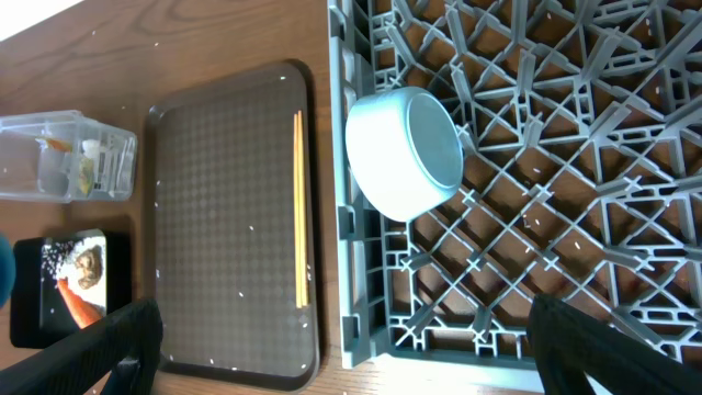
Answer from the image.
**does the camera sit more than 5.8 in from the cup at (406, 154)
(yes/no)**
yes

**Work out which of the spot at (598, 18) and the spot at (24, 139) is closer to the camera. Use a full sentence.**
For the spot at (598, 18) versus the spot at (24, 139), closer to the camera is the spot at (598, 18).

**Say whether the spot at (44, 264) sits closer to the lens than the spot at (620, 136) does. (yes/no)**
no

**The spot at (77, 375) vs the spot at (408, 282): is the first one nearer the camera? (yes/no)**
yes

